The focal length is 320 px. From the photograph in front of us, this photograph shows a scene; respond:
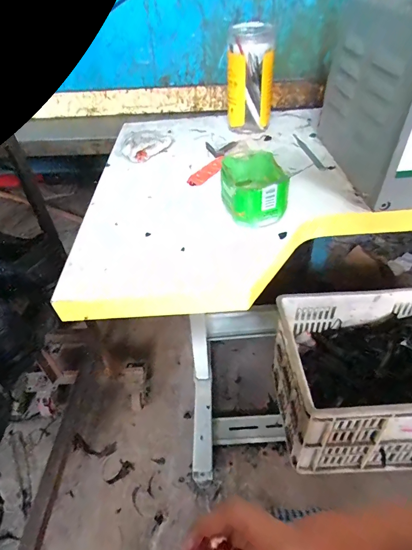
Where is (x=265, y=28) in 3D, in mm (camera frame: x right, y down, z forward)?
(107, -440, 577)

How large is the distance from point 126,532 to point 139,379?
14.68 inches

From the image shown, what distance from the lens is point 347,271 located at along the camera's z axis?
1.523m

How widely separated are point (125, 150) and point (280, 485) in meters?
0.894

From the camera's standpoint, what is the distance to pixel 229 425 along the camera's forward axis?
964mm

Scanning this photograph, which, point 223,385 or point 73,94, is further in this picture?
point 223,385

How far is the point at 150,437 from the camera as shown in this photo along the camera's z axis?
3.129 ft

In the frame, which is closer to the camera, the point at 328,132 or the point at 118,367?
the point at 328,132

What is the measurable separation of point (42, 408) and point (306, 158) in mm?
1015

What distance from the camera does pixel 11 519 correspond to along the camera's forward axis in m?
0.835

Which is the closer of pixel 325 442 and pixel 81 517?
pixel 325 442

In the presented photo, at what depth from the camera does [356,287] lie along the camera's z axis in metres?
1.595

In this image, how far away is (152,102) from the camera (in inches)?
35.06

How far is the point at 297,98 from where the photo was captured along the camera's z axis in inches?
34.98

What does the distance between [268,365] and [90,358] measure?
571mm

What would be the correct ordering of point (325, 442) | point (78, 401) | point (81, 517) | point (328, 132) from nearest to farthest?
point (328, 132) < point (325, 442) < point (81, 517) < point (78, 401)

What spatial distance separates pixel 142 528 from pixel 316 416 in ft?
1.736

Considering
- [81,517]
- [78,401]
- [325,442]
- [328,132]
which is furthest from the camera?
[78,401]

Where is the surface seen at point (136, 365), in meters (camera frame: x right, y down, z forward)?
(-0.220, 0.283, 1.017)

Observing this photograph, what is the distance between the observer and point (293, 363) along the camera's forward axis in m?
0.772

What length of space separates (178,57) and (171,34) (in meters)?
0.050

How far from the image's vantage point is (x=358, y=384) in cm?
82.3

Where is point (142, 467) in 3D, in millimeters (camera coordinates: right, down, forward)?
(-178, 542, 912)
